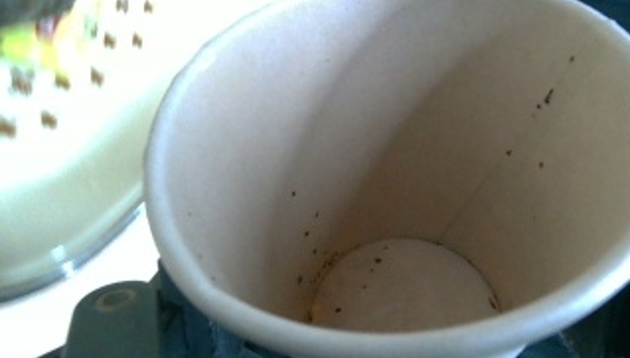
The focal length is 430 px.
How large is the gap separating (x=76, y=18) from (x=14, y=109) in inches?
1.11

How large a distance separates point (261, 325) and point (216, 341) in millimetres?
28

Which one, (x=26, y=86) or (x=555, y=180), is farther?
(x=26, y=86)

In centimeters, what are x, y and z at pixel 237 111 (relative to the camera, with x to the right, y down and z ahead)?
(-1.5, -1.4, 8.9)

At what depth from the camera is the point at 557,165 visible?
0.09 metres

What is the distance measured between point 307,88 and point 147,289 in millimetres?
55

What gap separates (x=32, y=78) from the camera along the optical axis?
0.11 m

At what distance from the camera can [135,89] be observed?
0.469 feet

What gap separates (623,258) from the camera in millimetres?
47

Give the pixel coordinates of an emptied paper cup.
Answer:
(411, 196)

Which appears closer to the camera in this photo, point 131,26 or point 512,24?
point 512,24

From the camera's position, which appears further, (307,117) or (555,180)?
(307,117)

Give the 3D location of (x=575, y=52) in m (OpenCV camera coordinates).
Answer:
(0.050, -0.024, 0.077)

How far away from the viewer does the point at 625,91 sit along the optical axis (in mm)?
67

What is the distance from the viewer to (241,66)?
3.42 inches

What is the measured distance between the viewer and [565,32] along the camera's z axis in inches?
3.05

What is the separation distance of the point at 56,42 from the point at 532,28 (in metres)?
0.12

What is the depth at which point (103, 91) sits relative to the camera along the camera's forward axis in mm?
134
